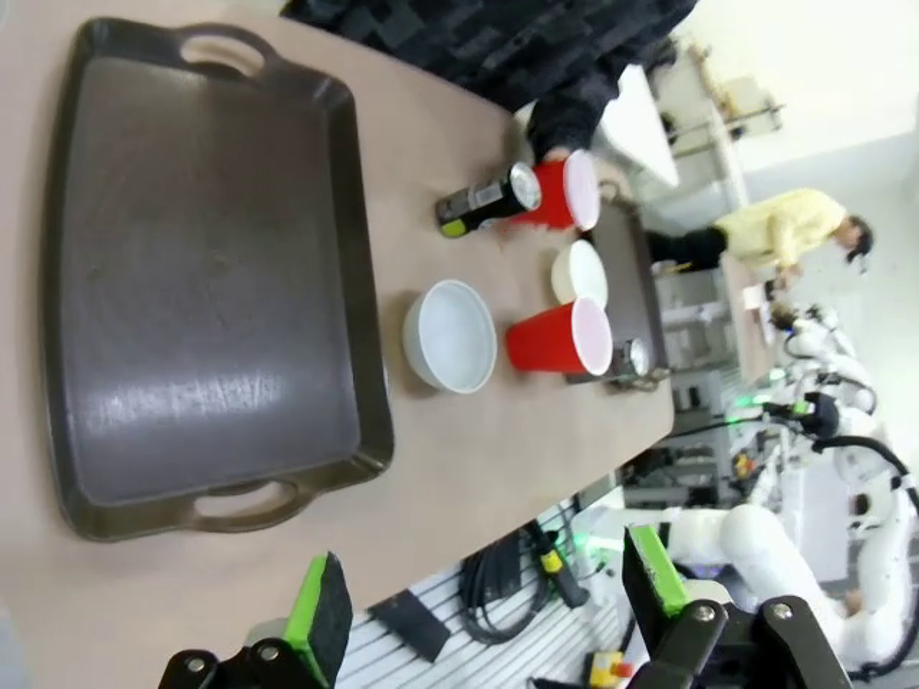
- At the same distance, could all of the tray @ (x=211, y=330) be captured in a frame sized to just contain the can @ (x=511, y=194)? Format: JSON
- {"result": "no"}
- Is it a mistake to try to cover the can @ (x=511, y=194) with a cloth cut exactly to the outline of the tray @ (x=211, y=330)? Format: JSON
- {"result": "no"}
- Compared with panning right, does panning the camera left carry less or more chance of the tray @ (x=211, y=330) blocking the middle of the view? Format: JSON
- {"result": "more"}
